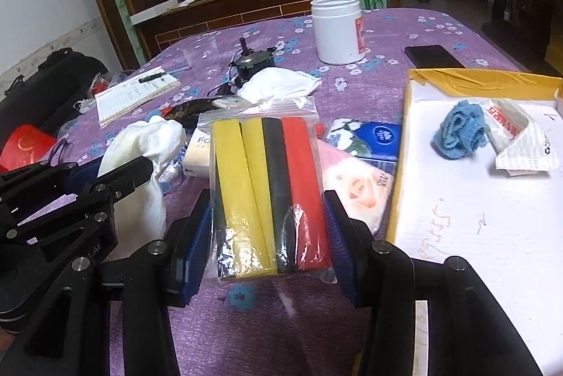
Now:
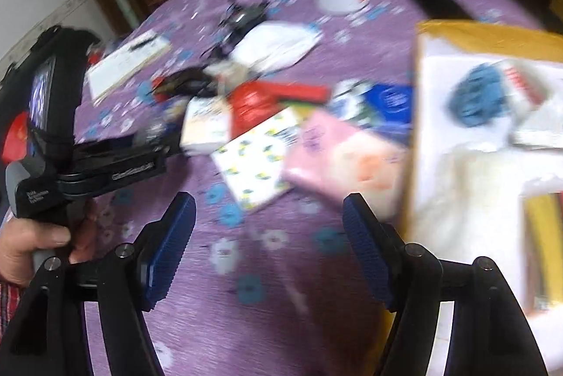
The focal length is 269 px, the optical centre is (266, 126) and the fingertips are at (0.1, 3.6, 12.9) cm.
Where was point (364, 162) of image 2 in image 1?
[353, 183]
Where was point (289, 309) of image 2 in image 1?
[277, 316]
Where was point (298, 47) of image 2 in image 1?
[300, 91]
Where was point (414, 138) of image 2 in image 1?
[399, 165]
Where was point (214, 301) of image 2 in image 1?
[205, 308]
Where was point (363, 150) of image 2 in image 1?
[354, 173]
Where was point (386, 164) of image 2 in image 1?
[374, 186]
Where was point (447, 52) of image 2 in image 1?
[435, 96]
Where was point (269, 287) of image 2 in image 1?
[259, 295]
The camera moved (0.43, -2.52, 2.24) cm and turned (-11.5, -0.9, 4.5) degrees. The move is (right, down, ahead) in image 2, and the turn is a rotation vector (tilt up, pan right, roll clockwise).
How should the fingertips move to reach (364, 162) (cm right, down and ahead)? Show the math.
Match in image 1: (353, 183)
Lens distortion: small
Corrected for the turn = (353, 183) rotated by (11.5, 0.9, -4.5) degrees = (358, 121)
Parallax in y = 121 - 162 = -41 px
Pixels from centre = 121 - 126 = -5 px
Depth = (focal length * move down - pixels from centre * move ahead) / parallax = (269 * (-2.52) - (-5) * 2.24) / (-41) = (-677.88 - (-11.2)) / (-41) = -666.68 / (-41) = 16.3 cm
Right of the camera: about 6.2 cm
Down from the camera: about 2.3 cm
From the fingertips = (right, down, depth) - fingertips = (6.2, 2.3, 16.3) - (0.1, 3.6, 12.9) = (6.1, -1.3, 3.4) cm
Between the fingers? no
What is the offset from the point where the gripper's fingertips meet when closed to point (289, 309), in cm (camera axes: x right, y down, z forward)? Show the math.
Match in image 1: (277, 316)
Lens distortion: significant, but it mostly cancels in the depth
Corrected for the turn = (277, 316) rotated by (11.5, 0.9, -4.5) degrees = (291, 243)
Parallax in y = 243 - 309 = -66 px
Pixels from centre = 243 - 126 = 117 px
Depth = (focal length * move down - pixels from centre * move ahead) / parallax = (269 * (-2.52) - 117 * 2.24) / (-66) = (-677.88 - 262.08) / (-66) = -939.96 / (-66) = 14.2 cm
Right of the camera: about 1.4 cm
Down from the camera: about 11.6 cm
From the fingertips = (right, down, depth) - fingertips = (1.4, 11.6, 14.2) - (0.1, 3.6, 12.9) = (1.3, 8.0, 1.3) cm
Between the fingers? no
